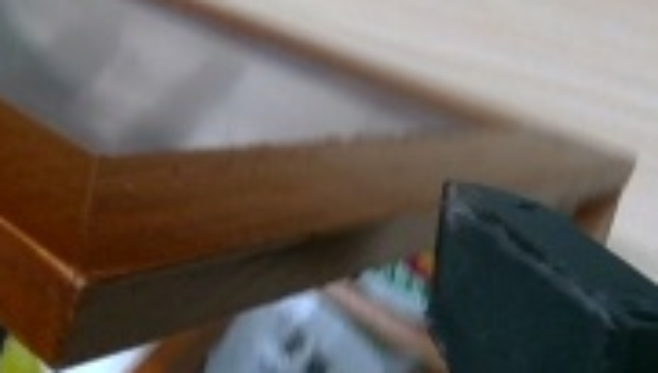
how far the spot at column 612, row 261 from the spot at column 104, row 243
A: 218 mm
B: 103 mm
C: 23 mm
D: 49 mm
D

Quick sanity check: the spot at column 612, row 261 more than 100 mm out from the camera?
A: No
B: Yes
A

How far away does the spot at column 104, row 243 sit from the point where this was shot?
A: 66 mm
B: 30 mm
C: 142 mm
A

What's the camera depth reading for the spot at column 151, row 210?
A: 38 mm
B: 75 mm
B

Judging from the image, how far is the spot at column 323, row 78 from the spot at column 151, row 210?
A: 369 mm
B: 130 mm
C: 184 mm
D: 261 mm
C

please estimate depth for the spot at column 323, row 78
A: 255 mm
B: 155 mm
A

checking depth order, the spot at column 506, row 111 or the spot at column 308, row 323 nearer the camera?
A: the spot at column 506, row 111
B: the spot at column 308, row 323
B

